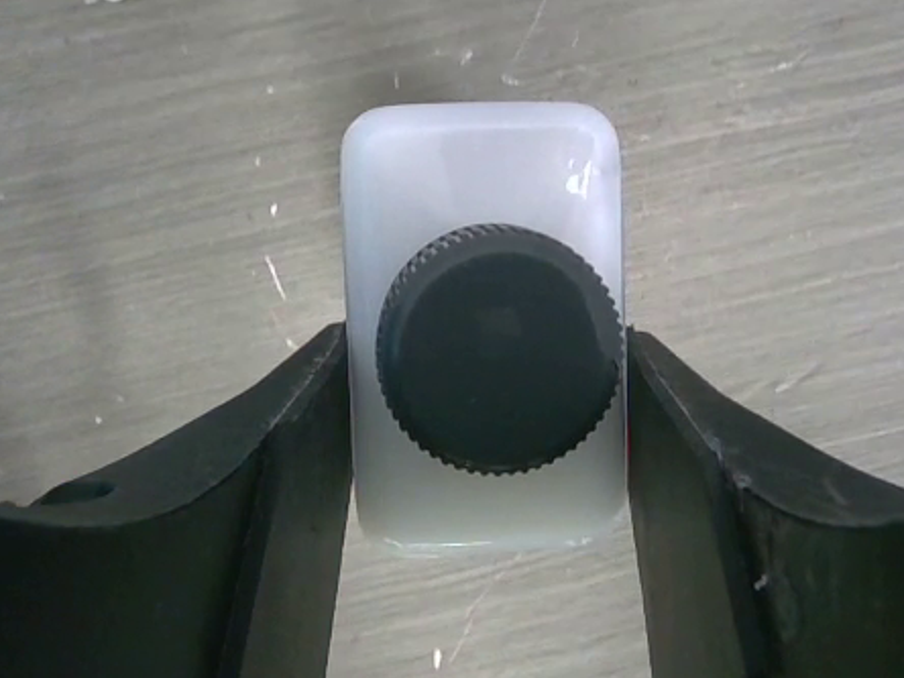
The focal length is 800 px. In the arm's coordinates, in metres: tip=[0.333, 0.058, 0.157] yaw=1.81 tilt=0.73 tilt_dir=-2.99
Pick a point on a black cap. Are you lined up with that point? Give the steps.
Black cap: pixel (497, 324)
Spot straight below the gripper: (490, 346)
Gap right in the image ≈ -0.001 m
Gap up in the image ≈ 0.014 m
Image right, in the arm's axes = (cos(yaw), sin(yaw)) = (cos(1.81), sin(1.81)) = (-0.237, 0.972)
Image up, in the arm's axes = (-sin(yaw), cos(yaw)) = (-0.972, -0.237)
Move = gap right × image right + gap up × image up = -0.001 × (-0.237, 0.972) + 0.014 × (-0.972, -0.237) = (-0.013, -0.004) m
Target = tip + move = (0.333, 0.058) + (-0.013, -0.004) = (0.320, 0.054) m
Distance to move = √((-0.013)² + (-0.004)²) = 0.014 m
Lined up (within 0.02 m)? 0.014 < 0.02, so yes
